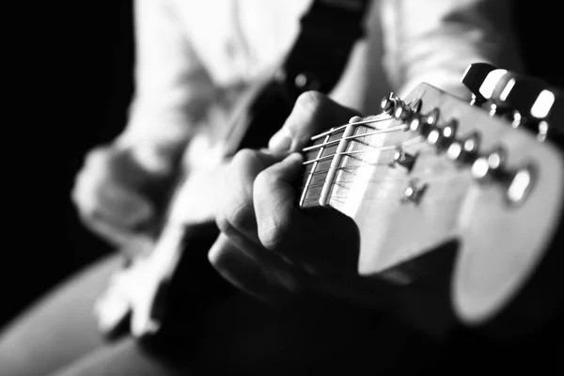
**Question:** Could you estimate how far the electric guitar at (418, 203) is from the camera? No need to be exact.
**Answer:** Approximately 35in

